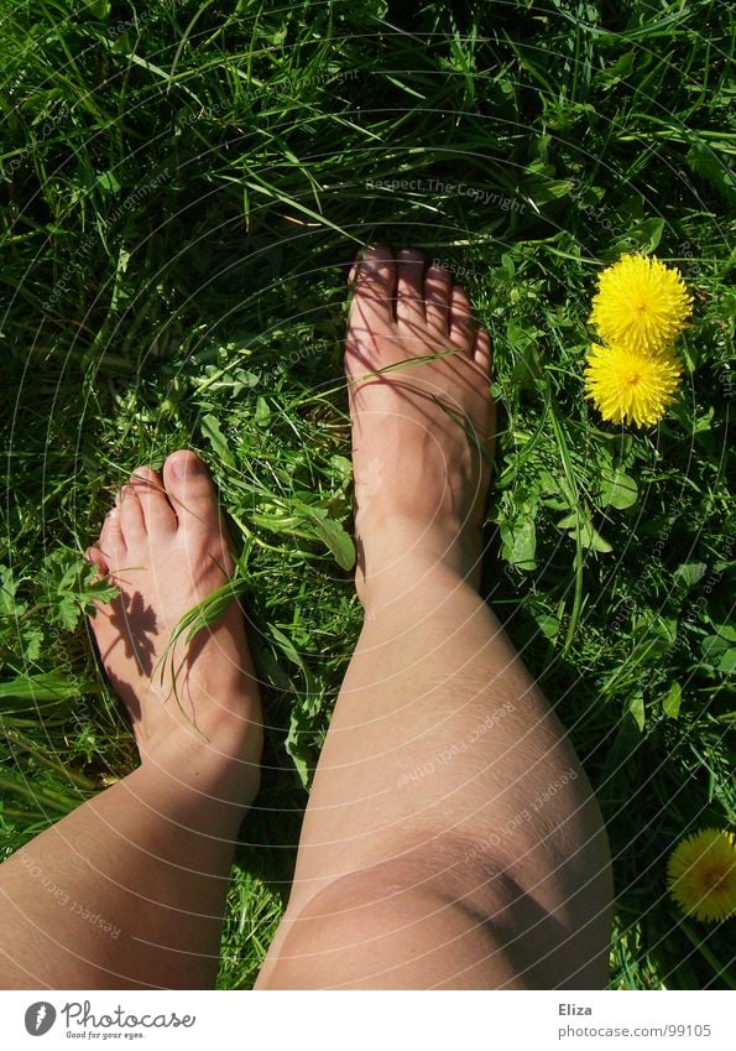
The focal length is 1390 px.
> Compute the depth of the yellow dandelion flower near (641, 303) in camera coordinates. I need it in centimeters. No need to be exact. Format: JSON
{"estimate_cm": 62}
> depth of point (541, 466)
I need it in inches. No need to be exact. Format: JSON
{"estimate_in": 27}
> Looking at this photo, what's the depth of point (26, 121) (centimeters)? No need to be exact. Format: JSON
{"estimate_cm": 65}
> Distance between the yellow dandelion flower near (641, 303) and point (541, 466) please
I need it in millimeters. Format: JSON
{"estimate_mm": 98}
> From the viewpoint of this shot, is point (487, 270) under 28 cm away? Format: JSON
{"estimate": false}
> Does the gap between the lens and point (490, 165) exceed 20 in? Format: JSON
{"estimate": true}
